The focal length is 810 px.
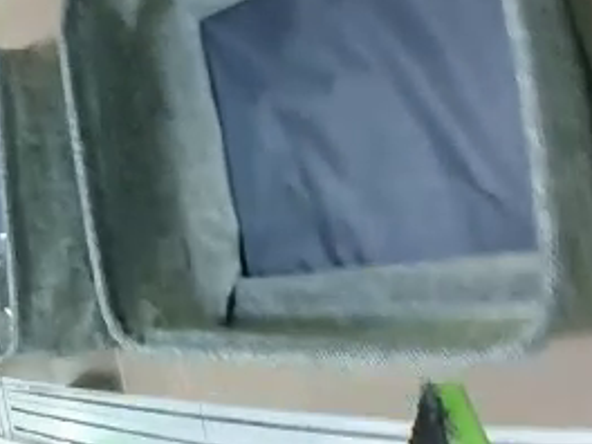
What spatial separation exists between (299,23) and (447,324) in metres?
0.178

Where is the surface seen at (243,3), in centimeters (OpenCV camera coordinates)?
(-2.9, -12.6, 45.4)

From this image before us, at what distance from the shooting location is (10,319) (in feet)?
1.780

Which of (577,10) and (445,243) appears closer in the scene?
(577,10)

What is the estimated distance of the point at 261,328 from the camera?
1.543 ft

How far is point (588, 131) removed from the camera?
1.009ft

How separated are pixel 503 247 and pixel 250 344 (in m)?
0.128

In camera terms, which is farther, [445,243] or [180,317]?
[180,317]

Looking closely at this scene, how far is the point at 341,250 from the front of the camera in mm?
436

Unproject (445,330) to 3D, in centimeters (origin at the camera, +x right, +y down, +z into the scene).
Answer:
(6.7, 4.8, 35.5)

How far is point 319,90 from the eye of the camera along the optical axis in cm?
42.9

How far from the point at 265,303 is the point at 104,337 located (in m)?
0.141

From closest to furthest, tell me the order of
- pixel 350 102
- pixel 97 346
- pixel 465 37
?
1. pixel 465 37
2. pixel 350 102
3. pixel 97 346

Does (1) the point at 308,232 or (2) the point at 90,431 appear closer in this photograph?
(1) the point at 308,232

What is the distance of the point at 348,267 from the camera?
43.2cm

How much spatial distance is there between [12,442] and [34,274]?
0.679 metres

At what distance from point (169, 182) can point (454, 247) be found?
0.646 feet

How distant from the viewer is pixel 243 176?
1.569 feet

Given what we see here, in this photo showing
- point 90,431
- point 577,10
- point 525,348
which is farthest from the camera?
point 90,431

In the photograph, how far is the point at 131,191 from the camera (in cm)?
48.0

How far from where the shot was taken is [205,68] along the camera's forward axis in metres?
0.483

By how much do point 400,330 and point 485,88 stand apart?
0.383 feet

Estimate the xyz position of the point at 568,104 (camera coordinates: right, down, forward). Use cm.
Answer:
(10.3, -4.3, 29.0)
